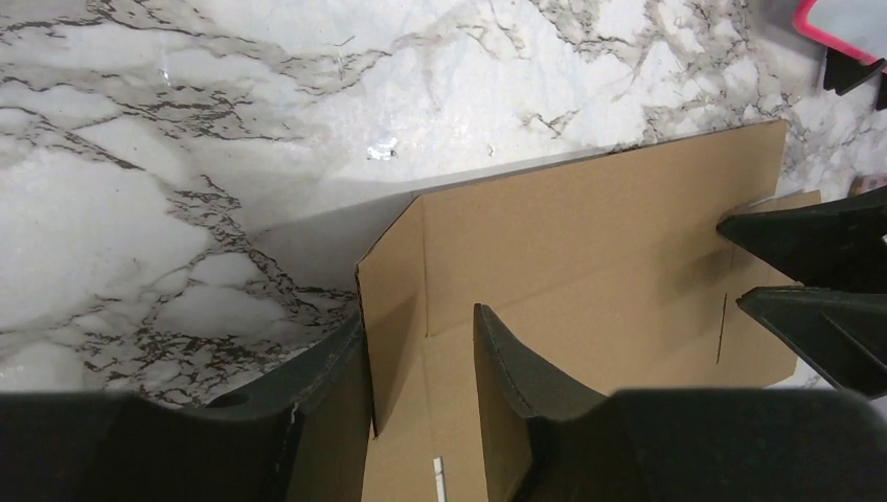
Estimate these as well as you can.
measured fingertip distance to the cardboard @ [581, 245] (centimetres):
11.0
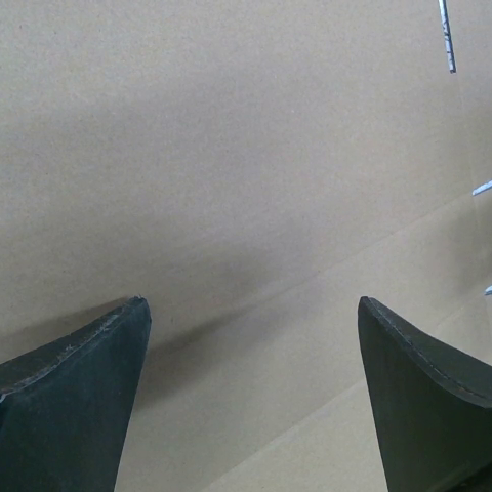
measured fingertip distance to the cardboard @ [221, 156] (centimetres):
5.5
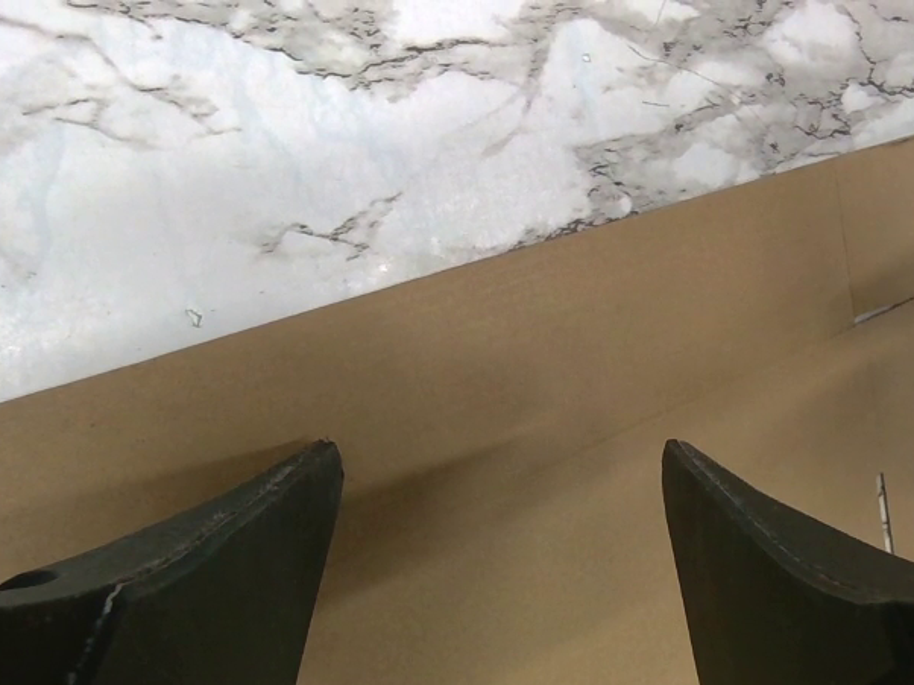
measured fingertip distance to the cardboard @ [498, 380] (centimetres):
2.8
